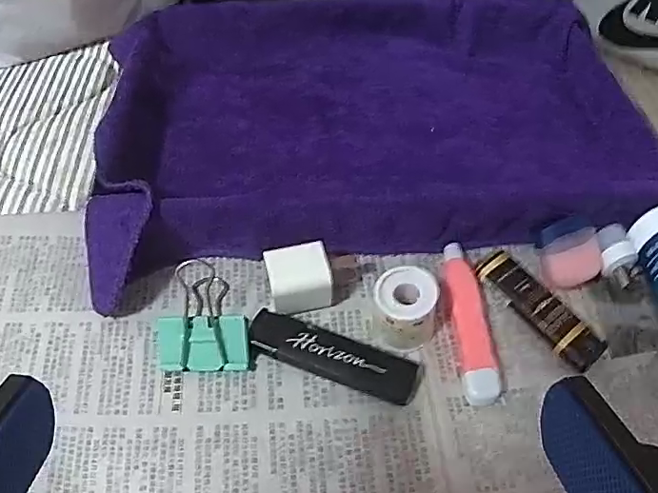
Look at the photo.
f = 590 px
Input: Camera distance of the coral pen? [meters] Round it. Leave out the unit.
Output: 0.27
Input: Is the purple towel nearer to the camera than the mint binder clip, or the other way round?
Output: mint binder clip
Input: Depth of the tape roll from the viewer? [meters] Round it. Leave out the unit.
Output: 0.27
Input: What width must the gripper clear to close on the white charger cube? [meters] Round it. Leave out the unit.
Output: 0.03
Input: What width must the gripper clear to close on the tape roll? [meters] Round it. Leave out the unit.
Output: 0.03
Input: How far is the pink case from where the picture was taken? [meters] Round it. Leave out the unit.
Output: 0.28
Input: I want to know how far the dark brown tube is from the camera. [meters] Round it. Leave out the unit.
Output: 0.27
